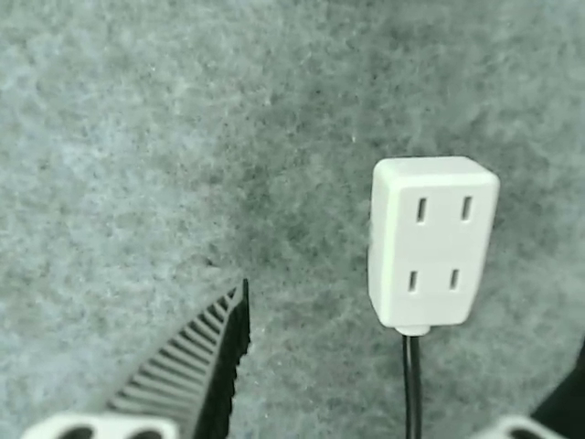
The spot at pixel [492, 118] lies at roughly 11 cm from the camera.
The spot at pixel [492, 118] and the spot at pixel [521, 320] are 7 cm apart.
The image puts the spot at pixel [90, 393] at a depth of 13 cm.
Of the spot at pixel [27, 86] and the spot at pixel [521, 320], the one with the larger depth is the spot at pixel [521, 320].
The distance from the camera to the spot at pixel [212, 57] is 11 cm.
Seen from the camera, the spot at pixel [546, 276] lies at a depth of 13 cm.
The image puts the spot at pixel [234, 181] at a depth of 12 cm.
